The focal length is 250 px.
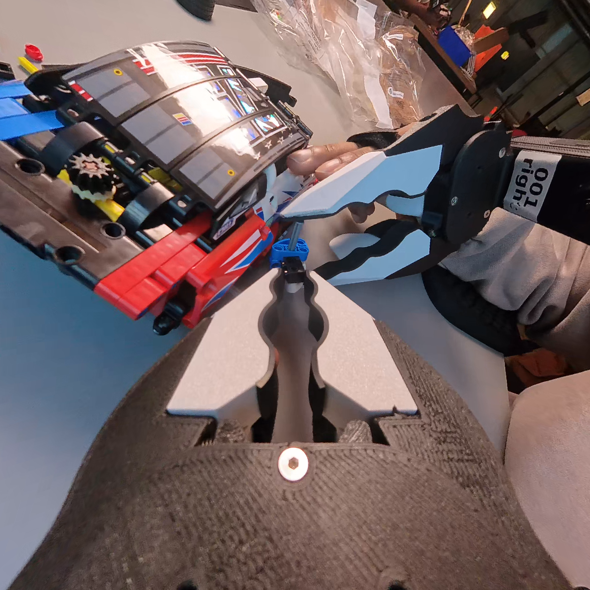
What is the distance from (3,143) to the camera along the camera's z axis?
0.278ft

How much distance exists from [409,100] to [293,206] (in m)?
0.507

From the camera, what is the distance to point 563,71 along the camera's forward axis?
4.041m

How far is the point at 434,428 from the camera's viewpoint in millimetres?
60

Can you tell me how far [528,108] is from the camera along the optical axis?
438.2 centimetres

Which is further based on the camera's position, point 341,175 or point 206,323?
point 341,175

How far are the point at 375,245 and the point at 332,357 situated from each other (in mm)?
119

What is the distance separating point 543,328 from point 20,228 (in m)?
0.478

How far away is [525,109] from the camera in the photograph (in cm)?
439.8

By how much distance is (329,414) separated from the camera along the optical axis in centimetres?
7.2

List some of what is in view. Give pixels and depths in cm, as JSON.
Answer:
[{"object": "lego car", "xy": [178, 143], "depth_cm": 10.4}, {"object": "blue connector", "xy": [289, 249], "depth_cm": 14.8}, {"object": "grey table", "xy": [64, 351], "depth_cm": 10.6}]

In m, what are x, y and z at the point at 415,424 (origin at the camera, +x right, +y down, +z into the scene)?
(0.030, 0.032, 0.061)

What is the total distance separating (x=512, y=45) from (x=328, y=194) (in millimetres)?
6395

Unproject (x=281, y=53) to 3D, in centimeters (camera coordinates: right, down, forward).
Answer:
(-1.9, -35.1, 36.0)

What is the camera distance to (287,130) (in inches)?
5.57

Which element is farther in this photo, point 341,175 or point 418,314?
point 418,314

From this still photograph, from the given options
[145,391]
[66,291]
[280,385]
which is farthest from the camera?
[280,385]

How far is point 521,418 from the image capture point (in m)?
0.253
